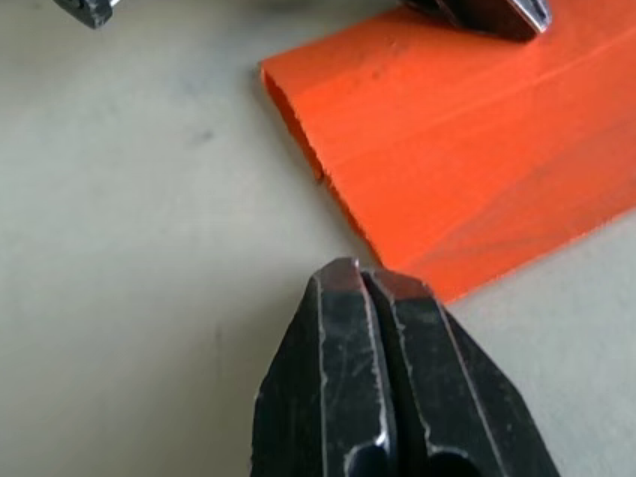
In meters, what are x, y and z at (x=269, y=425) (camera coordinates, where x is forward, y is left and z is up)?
(0.066, 0.005, -0.021)

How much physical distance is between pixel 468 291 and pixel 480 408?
0.04 meters

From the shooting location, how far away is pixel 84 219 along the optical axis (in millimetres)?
128

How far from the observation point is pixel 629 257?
0.10m

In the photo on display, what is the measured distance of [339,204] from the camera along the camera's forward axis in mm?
120

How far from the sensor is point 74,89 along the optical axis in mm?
147

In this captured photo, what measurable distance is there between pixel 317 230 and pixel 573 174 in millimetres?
51

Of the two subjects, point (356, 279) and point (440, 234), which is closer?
point (356, 279)

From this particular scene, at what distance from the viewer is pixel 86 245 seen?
124mm

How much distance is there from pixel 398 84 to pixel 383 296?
0.07 meters

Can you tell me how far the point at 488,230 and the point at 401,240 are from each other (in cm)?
1.6

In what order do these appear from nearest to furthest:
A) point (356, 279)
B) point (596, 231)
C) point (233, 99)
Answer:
point (356, 279), point (596, 231), point (233, 99)

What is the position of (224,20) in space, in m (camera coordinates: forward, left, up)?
(0.152, 0.025, 0.058)

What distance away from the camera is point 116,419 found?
10.3cm

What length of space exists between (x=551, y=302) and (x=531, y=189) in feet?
0.07

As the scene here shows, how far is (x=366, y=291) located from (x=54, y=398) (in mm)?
64

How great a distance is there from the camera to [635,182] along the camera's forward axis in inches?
4.32

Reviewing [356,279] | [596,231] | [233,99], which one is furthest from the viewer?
[233,99]

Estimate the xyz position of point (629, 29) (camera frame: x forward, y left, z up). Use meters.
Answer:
(0.129, -0.071, 0.047)

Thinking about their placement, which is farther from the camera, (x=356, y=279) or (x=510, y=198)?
(x=510, y=198)

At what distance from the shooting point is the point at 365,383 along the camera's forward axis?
2.54 inches

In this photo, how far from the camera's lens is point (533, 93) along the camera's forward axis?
12.5 cm

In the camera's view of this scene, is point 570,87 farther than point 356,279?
Yes
